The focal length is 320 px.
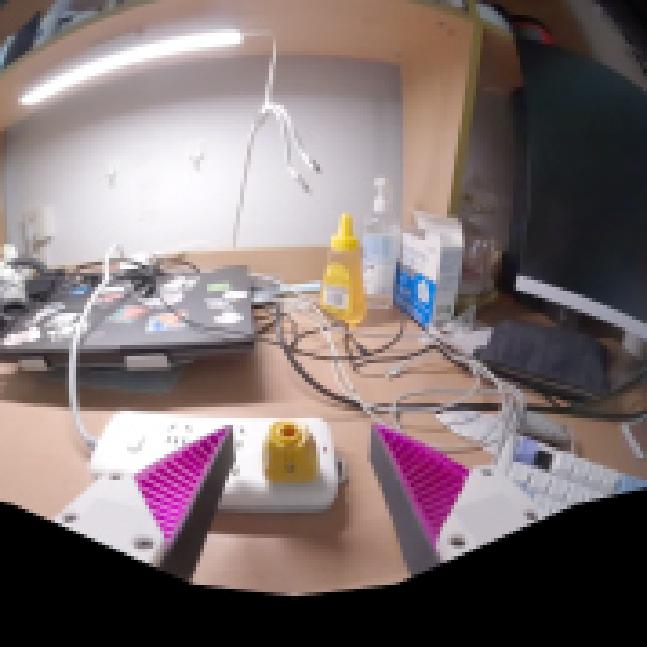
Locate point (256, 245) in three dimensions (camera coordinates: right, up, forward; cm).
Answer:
(-14.9, 17.4, 68.5)

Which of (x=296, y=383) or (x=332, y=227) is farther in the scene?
(x=332, y=227)

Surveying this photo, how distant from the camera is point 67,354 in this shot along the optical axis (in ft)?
0.791

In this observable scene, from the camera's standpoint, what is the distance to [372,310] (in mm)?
501

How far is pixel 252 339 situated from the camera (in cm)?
28.8

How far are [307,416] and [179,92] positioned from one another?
680 mm

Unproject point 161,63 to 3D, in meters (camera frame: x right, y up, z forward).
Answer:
(-0.253, 0.424, 0.329)

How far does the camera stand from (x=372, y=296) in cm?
50.5

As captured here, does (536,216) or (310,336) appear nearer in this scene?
(536,216)

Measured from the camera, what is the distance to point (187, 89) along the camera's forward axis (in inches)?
19.46

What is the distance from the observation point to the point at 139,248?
62.8 centimetres

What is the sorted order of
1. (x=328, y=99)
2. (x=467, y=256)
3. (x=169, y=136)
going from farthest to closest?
(x=328, y=99), (x=169, y=136), (x=467, y=256)

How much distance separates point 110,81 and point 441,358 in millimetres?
859

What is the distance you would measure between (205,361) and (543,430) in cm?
36.8

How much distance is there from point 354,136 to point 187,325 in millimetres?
567

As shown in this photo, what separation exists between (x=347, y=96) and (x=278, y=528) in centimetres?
75.8

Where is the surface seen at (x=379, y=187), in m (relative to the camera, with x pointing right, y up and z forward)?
(0.086, 0.199, 0.434)

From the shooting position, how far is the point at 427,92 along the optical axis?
0.382 metres

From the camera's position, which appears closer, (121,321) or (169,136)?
(121,321)

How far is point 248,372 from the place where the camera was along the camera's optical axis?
34.0cm

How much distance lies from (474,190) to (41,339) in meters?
0.631

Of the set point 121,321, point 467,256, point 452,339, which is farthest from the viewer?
point 467,256

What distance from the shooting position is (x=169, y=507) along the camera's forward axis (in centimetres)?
8.1
